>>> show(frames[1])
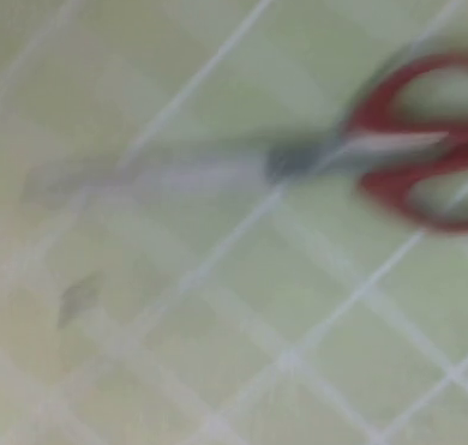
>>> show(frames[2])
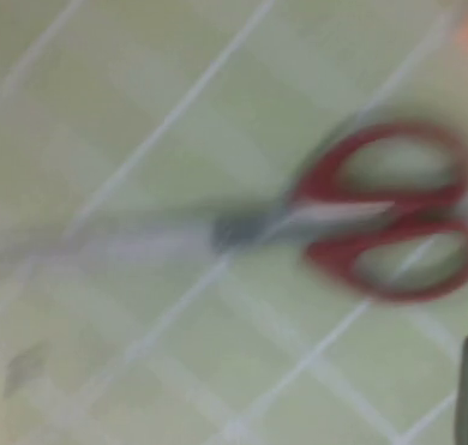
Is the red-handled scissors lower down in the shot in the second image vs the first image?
Yes.
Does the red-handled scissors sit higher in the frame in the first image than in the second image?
Yes.
